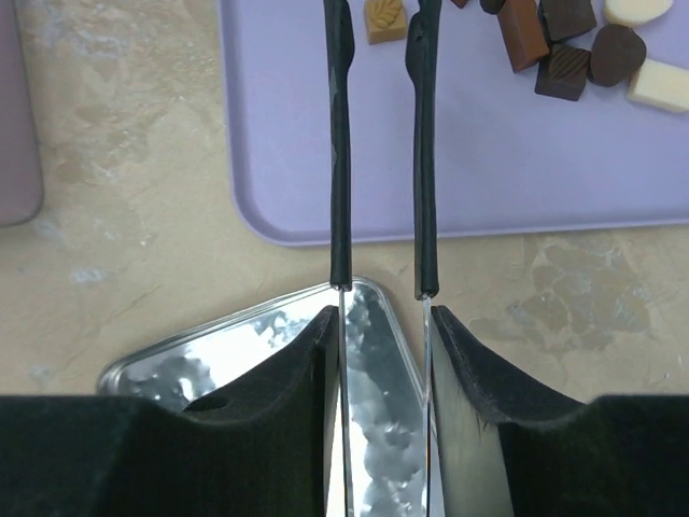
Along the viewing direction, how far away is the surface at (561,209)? around 27.3 centimetres
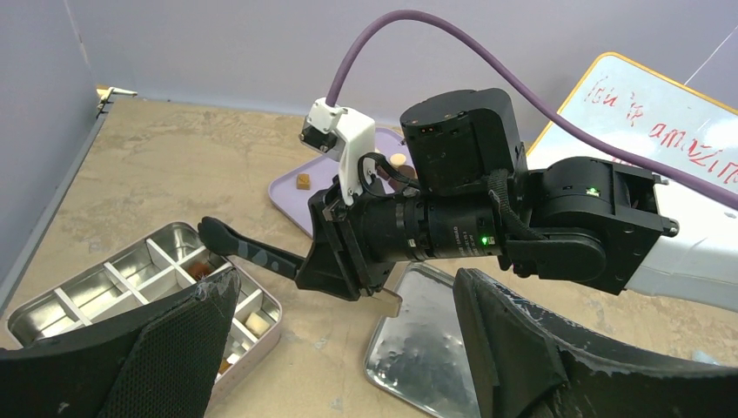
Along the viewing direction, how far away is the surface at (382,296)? around 35.2 centimetres
